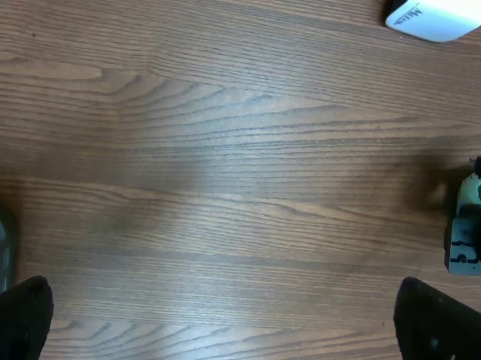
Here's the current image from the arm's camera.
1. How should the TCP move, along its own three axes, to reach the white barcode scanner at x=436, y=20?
Right 23.0 cm, up 7.5 cm, forward 31.2 cm
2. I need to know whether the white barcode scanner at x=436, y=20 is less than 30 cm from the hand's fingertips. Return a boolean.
False
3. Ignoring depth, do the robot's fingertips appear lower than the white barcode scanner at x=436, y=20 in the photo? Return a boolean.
True
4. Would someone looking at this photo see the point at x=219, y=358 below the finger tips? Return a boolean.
True
